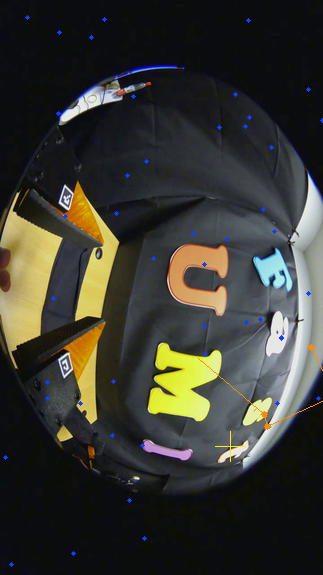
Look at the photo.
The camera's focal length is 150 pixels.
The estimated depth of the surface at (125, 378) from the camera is 522 millimetres.
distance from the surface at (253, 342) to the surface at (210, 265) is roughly 405 millimetres
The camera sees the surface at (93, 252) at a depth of 534 millimetres.
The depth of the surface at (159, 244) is 623 millimetres.
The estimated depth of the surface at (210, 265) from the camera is 567 millimetres.
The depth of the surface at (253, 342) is 448 millimetres.
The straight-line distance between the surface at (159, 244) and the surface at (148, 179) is 365 millimetres.
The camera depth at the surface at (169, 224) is 630 millimetres.
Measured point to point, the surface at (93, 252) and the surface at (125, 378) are 561 millimetres apart.
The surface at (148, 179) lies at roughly 587 millimetres from the camera.
